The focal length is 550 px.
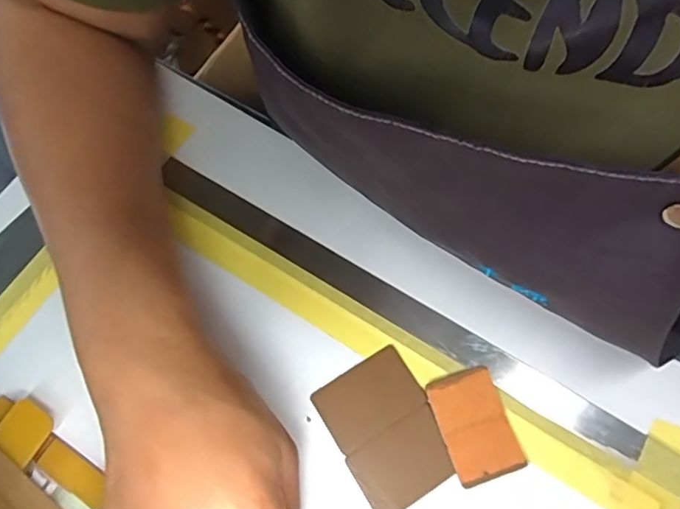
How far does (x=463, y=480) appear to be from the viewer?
0.27m

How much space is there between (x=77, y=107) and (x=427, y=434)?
0.802 ft

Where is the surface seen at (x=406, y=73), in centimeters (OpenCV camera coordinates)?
(2.6, -7.1, 21.1)

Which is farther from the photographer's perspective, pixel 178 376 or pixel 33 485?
pixel 33 485

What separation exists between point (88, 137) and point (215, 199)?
3.25 inches

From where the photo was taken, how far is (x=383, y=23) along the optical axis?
0.21 m

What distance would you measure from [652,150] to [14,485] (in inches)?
12.74

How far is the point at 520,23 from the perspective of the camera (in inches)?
7.35

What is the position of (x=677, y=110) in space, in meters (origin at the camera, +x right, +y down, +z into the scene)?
(0.117, -0.050, 0.189)

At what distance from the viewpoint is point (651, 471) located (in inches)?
10.85

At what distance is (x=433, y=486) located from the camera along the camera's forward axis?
27.3 cm

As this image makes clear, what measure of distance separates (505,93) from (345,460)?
19.0 centimetres

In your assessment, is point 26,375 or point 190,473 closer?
point 190,473

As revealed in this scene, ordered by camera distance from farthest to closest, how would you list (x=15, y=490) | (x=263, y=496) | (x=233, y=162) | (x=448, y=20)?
(x=233, y=162)
(x=15, y=490)
(x=263, y=496)
(x=448, y=20)

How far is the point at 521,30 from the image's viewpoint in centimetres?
18.7

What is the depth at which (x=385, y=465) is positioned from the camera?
0.915 ft

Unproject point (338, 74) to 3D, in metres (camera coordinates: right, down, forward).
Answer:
(0.000, -0.074, 0.224)

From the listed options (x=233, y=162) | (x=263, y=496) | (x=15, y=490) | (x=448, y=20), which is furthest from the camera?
(x=233, y=162)

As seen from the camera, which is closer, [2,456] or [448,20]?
[448,20]

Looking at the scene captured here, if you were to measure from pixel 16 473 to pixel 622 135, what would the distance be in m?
0.32

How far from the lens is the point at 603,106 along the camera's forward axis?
0.20 metres

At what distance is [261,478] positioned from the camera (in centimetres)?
22.4

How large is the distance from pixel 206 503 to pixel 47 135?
193 mm
